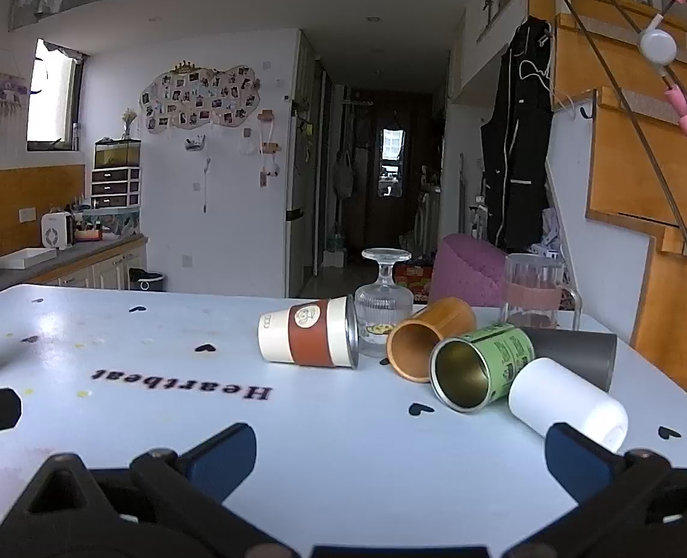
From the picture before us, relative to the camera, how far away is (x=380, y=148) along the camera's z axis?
4519mm

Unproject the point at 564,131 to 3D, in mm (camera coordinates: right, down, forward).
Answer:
(465, -329, 852)

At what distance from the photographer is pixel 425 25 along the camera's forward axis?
2400 mm

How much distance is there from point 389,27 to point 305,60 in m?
0.683

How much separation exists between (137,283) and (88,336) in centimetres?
249.9

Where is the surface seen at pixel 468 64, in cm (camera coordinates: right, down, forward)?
(56.8, -104.7, 193.1)

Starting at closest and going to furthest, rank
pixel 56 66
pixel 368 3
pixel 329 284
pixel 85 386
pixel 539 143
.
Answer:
1. pixel 85 386
2. pixel 539 143
3. pixel 368 3
4. pixel 56 66
5. pixel 329 284

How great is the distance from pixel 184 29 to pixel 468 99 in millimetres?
1861

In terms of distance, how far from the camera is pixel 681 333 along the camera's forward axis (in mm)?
523

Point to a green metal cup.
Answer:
[479, 371]

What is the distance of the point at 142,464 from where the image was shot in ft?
0.260

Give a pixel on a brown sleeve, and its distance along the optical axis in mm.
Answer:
(307, 341), 461 mm

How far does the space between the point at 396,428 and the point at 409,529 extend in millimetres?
123

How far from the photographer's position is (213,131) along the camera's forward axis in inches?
110.84

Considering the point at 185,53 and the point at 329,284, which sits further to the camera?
the point at 329,284

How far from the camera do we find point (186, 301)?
2.357 ft

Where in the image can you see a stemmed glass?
(384, 301)

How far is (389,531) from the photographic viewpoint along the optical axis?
24.6 centimetres

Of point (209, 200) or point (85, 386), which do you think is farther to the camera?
point (209, 200)

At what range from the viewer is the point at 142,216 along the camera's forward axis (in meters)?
2.974

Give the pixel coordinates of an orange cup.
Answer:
[425, 338]

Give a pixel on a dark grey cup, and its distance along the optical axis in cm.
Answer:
[582,356], 38.9 cm

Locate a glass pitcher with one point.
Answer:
(534, 289)
